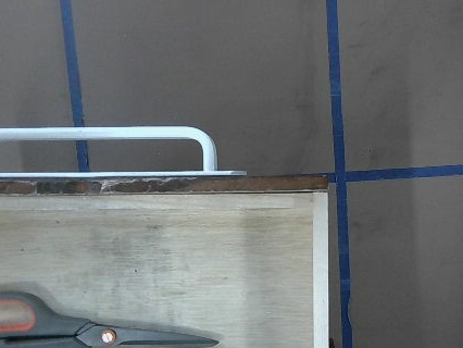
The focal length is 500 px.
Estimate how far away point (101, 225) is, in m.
0.376
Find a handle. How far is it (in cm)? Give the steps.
Pixel: (0, 314)
Opposite edges: (17, 292), (20, 335)
Apparent size = sqrt((20 - 17)**2 + (335 - 292)**2) = 43 px
Real size ~ 3.2 cm
Depth = focal length * real size / apparent size = 500 * 3.2 / 43 = 37.2 cm
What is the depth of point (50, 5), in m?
0.461
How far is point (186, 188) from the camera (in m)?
0.307
